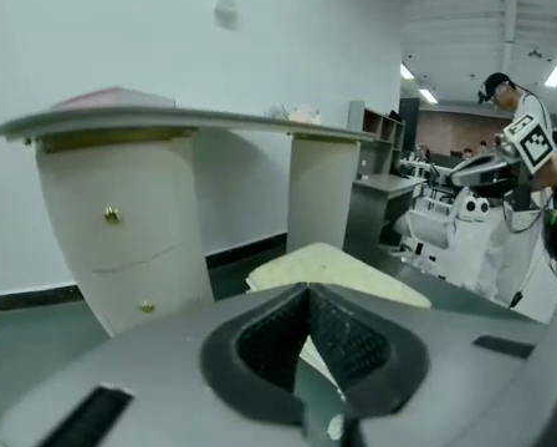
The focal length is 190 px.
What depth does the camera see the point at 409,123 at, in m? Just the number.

1.696

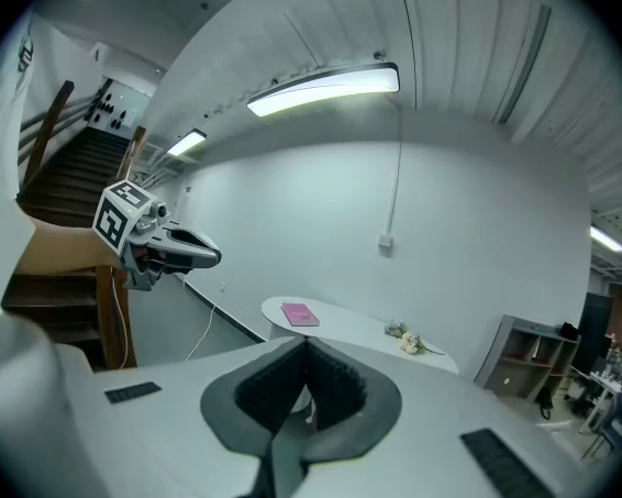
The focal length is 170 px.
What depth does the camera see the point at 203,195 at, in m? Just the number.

2.283

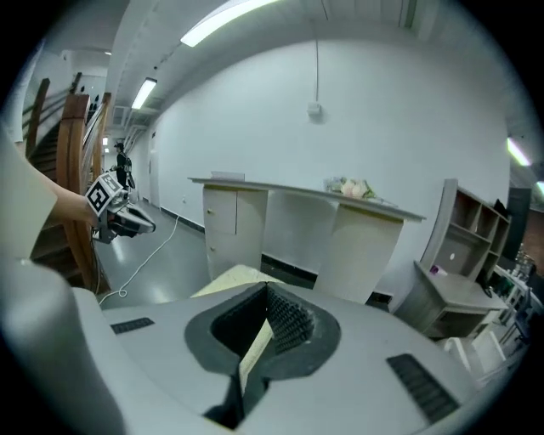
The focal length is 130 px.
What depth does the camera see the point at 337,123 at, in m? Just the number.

0.681

